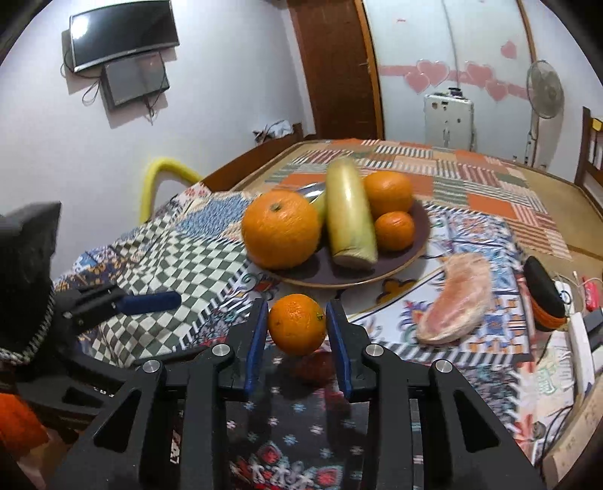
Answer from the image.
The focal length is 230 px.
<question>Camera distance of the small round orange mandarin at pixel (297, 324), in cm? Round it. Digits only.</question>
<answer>11</answer>
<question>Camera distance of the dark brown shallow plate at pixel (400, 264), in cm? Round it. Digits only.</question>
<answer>17</answer>
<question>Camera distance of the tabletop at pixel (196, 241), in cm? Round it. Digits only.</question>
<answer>31</answer>
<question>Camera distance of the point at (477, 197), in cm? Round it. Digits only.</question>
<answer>58</answer>
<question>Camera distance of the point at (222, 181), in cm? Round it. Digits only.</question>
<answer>88</answer>
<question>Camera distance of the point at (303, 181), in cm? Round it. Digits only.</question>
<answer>86</answer>
